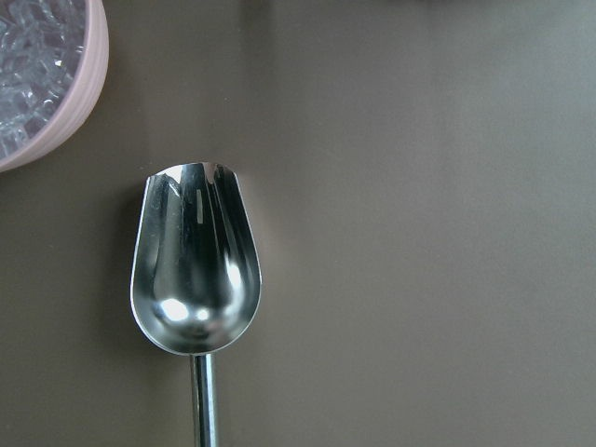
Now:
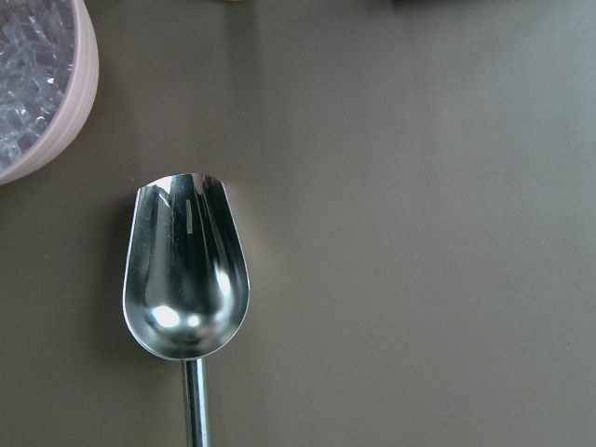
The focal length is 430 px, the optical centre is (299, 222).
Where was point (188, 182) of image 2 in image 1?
[199, 172]
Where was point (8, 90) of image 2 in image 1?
[15, 72]
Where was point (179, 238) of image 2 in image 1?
[189, 229]
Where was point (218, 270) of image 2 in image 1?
[228, 263]
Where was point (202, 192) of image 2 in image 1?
[213, 182]
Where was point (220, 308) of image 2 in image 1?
[230, 302]
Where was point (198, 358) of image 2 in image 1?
[208, 354]
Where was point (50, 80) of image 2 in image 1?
[58, 62]
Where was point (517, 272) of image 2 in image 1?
[535, 271]
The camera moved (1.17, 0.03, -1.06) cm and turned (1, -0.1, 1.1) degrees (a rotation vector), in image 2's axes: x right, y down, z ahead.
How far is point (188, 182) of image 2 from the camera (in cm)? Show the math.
Same point in image 1: (199, 172)
Lens distortion: small
Without the rotation = (199, 172) rotated by (-1, 0.1, -1.1) degrees = (199, 182)
Parallax in x = 199 - 188 = 11 px
Pixels from centre = 199 - 299 = -100 px
Depth = (focal length × move right - pixels from centre × move ahead) / parallax = (430 × 1.17 - (-100) × (-1.06)) / 11 = (503.1 - 106) / 11 = 397.1 / 11 = 36.1 cm
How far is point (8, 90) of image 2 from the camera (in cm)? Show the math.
Same point in image 1: (15, 72)
Lens distortion: small
Without the rotation = (15, 72) rotated by (-1, 0.1, -1.1) degrees = (15, 86)
Parallax in x = 15 - 8 = 7 px, too small to triangulate
Depth by eye ≈ 31.5 cm
